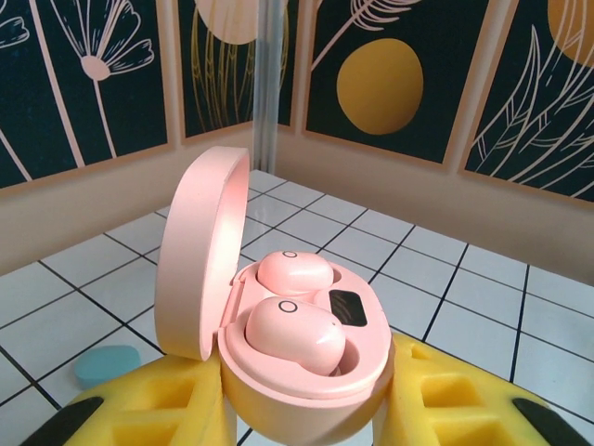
### Along the viewing direction, how far away is the pink charging case at [306, 391]? Reply in plain English.
The pink charging case at [306, 391] is at a depth of 6.5 cm.

### Depth-wise, the spot at [517, 431] or the teal earbud at [107, 365]: which comes first? Reply in plain English.
Looking at the spot at [517, 431] and the teal earbud at [107, 365], what sits nearer the lens is the spot at [517, 431].

### Check: the spot at [293, 365] nearer than 3 cm to camera?
No.

### Q: distance between the pink charging case at [306, 391] and the teal earbud at [107, 365]? Reply in plain English.
The pink charging case at [306, 391] and the teal earbud at [107, 365] sit about 36.1 cm from each other.

